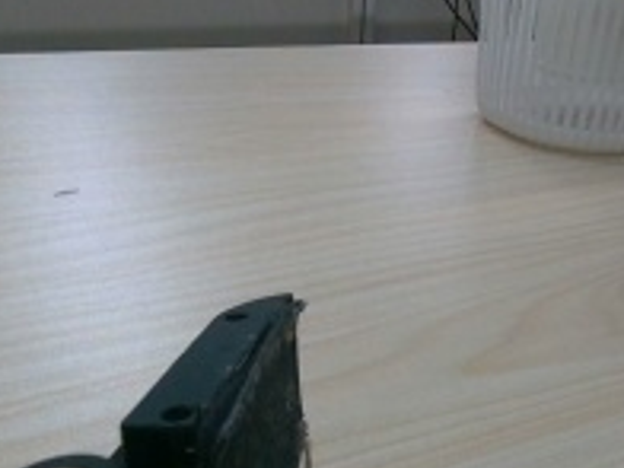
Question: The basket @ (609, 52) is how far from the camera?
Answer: 12.4 in

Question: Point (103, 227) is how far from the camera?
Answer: 10.5 in

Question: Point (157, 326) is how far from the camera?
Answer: 8.5 in

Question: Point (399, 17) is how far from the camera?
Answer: 67.0 in

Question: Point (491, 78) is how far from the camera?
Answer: 13.8 in

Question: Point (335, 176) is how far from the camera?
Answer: 12.3 in

